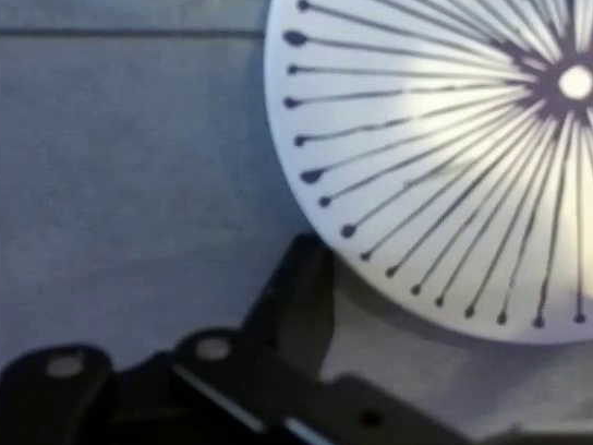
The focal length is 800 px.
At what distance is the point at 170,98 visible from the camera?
5.64 inches

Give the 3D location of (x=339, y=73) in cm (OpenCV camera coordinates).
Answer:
(0.7, -2.5, 13.4)

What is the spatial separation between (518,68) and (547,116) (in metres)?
0.01

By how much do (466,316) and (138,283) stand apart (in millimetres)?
63

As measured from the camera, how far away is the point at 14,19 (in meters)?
0.14

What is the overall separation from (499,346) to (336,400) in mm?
74

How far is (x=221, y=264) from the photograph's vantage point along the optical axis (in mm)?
156

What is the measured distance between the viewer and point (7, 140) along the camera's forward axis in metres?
0.15

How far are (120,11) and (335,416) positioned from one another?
80 millimetres

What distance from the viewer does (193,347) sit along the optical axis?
0.12 meters

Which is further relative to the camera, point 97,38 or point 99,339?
point 99,339

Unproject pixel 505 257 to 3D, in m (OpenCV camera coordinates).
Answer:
(0.038, 0.007, 0.144)

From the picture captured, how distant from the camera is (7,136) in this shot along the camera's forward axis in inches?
5.84

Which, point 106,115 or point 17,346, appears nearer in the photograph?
point 106,115

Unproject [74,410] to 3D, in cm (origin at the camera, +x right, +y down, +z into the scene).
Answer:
(-2.6, 2.3, 10.3)

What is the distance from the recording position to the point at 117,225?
0.506 ft

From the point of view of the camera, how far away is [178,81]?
142 mm

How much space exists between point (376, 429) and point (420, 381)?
7.7 centimetres

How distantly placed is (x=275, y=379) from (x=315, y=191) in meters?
0.04

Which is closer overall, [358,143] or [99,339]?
[358,143]

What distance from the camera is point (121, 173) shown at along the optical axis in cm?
15.0
